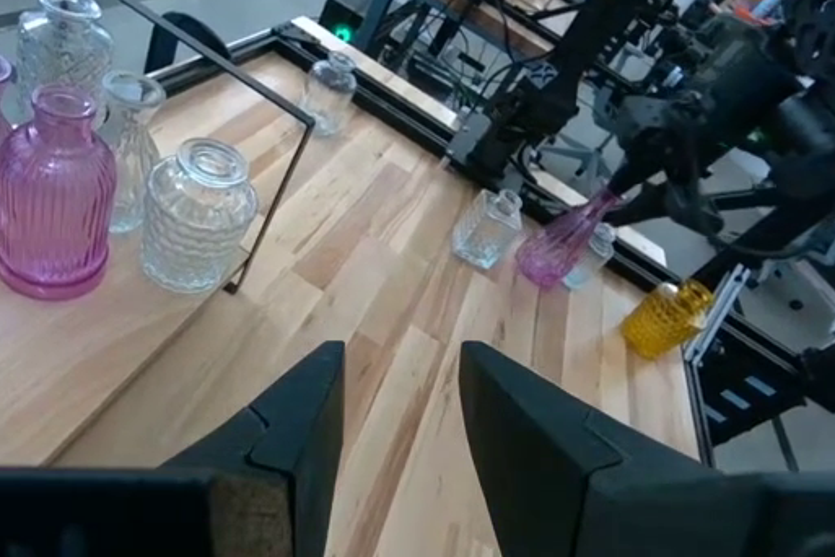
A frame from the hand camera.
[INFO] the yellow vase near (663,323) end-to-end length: 4.4 inches
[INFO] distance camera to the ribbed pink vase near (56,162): 11.0 inches
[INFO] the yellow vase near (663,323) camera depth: 25.7 inches
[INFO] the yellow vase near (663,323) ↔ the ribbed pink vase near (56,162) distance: 26.2 inches
